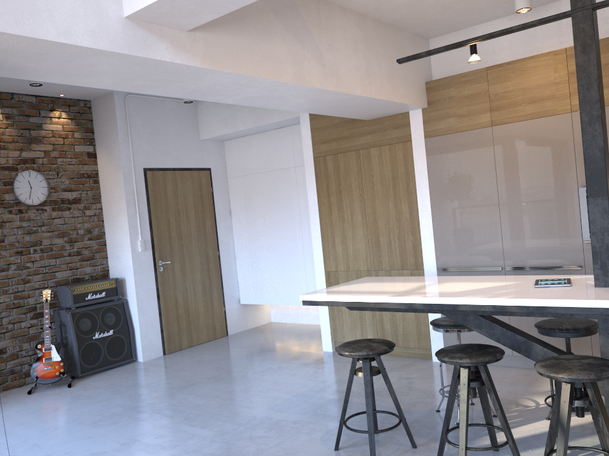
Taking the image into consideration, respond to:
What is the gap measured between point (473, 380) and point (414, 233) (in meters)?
2.29

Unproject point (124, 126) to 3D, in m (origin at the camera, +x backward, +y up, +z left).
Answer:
(-6.24, 1.11, 1.96)

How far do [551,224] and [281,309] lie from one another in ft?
13.6

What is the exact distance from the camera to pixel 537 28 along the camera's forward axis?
452cm

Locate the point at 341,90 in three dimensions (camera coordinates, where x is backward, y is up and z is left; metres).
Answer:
(-3.97, 0.95, -0.25)

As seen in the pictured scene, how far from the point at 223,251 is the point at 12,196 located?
99.1 inches

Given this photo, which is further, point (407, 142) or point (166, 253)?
point (166, 253)

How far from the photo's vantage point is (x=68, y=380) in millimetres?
5728

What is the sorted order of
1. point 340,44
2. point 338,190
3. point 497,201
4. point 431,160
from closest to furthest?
1. point 340,44
2. point 497,201
3. point 431,160
4. point 338,190

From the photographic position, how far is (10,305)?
5628 mm

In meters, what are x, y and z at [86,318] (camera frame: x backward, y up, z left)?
(-5.90, -0.94, 2.26)

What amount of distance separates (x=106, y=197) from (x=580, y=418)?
201 inches

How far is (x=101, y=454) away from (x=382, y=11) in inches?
144

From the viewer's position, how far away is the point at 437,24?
4695 mm

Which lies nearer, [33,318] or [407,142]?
[407,142]

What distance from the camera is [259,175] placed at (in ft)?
23.1

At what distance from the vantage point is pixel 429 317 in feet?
16.9

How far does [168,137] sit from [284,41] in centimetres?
349

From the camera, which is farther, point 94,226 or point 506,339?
point 94,226

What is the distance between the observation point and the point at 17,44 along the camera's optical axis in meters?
2.35

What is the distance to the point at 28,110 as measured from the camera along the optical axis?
5.89 metres

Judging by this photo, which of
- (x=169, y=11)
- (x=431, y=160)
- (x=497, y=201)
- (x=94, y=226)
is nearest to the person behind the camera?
(x=169, y=11)

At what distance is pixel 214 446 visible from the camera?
3691mm
